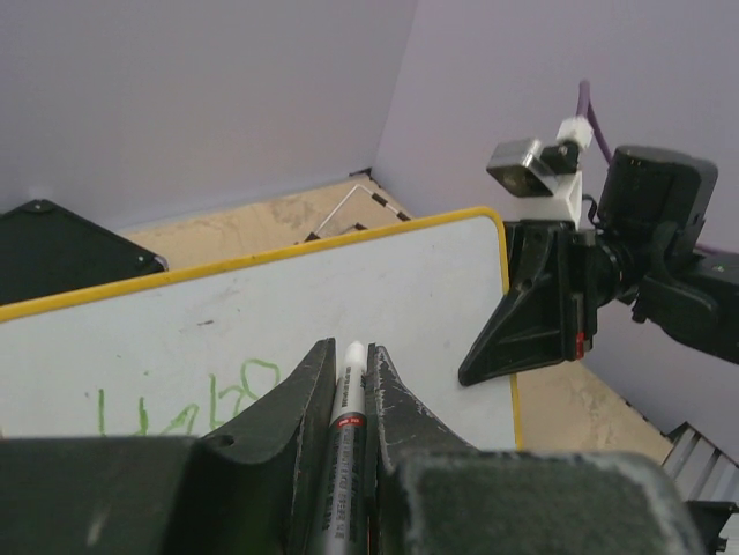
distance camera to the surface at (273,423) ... 8.3 centimeters.
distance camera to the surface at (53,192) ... 58.4 centimeters.
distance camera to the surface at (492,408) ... 32.4 centimeters.
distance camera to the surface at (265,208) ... 78.2 centimeters.
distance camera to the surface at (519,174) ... 32.0 centimeters.
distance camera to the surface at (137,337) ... 22.3 centimeters.
